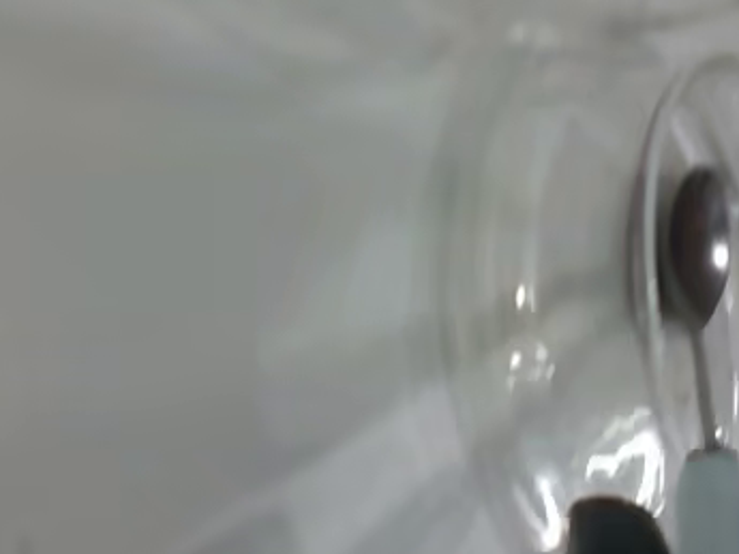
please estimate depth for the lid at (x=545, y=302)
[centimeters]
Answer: 18.8 centimeters
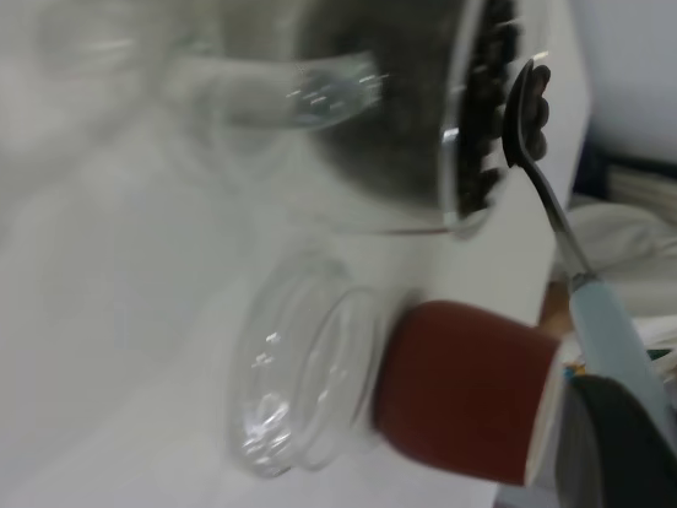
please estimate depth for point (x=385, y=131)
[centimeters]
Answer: 17.4 centimeters
